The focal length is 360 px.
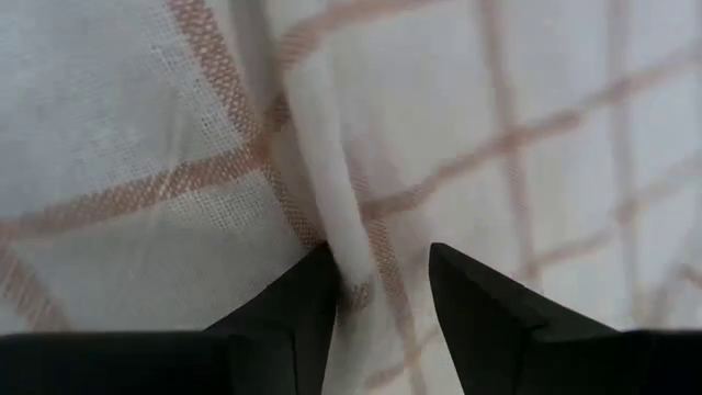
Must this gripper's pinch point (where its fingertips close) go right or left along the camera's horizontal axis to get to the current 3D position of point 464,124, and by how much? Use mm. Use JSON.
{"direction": "right", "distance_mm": 24}

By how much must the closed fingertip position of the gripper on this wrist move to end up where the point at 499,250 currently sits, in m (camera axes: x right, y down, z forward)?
(0.043, -0.001, 0.019)

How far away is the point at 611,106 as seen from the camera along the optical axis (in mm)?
131

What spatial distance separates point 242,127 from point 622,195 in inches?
5.90

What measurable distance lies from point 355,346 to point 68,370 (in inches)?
3.46

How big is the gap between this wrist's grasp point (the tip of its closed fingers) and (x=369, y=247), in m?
0.008

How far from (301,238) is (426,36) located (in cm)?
6.7

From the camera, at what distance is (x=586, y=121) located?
5.03 inches

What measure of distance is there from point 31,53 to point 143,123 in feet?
0.072

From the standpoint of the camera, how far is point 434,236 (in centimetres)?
11.6

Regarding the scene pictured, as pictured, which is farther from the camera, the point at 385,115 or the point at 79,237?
the point at 385,115

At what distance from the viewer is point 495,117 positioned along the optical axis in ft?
0.373

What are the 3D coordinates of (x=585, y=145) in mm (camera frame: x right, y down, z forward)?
(86, -21, 130)

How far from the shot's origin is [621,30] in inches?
4.87

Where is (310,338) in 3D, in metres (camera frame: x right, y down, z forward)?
(-0.008, 0.027, 0.070)

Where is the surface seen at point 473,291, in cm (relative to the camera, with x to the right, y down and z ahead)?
(2.6, 2.0, 7.7)

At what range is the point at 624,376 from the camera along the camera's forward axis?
41 mm

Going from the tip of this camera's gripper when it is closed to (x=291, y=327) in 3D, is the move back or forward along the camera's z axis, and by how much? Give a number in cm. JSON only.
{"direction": "back", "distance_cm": 5.1}

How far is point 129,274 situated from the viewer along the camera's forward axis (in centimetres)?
8.5

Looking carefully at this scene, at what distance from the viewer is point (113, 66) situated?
0.243 ft

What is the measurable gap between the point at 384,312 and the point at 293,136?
6.2 centimetres

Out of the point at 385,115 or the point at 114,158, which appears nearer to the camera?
the point at 114,158

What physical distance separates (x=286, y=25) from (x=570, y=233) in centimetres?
12.8

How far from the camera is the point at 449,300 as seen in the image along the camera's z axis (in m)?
0.090
